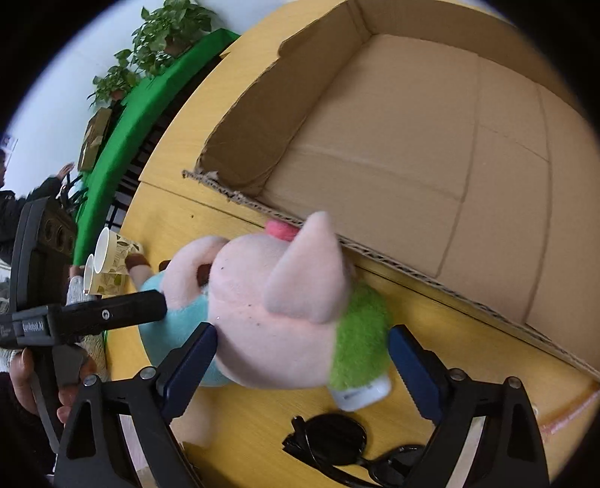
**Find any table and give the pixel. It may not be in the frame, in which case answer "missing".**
(180, 225)

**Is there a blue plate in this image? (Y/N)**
N.

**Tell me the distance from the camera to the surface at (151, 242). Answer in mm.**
299 millimeters.

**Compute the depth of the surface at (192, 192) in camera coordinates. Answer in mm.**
281 millimeters.

